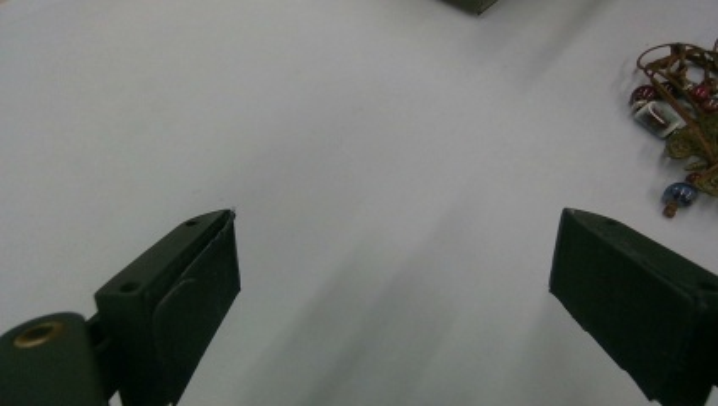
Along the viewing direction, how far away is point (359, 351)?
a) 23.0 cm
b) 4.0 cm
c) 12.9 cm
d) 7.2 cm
c)
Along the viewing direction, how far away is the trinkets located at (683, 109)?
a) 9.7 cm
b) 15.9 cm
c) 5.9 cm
b)
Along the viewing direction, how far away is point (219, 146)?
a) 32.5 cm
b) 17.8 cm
b)
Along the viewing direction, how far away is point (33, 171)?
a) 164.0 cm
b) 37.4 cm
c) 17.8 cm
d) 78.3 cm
c)
